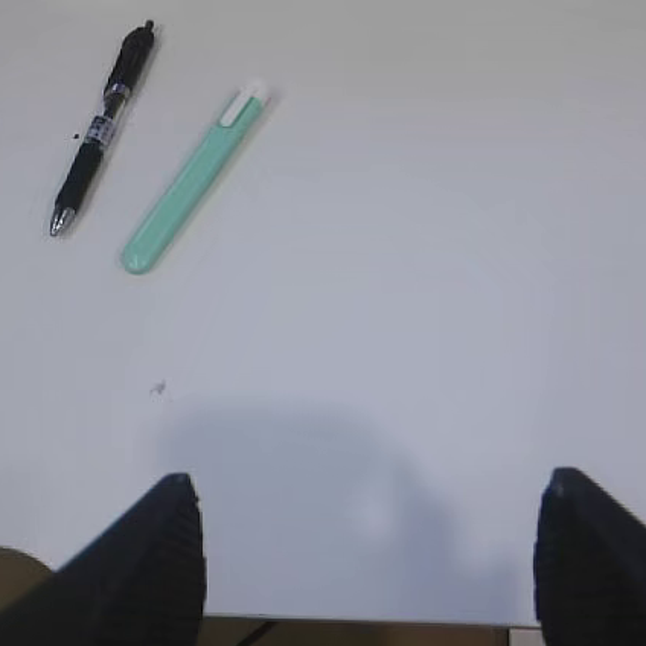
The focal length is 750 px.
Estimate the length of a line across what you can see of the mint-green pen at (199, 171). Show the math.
Physical span ≈ 12.5 cm
Opposite edges: (129, 270), (262, 82)
Span in pixels = √((262 - 129)² + (270 - 82)²) = 230 px
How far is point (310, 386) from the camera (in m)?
0.343
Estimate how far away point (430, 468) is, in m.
0.325
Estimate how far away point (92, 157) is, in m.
0.392
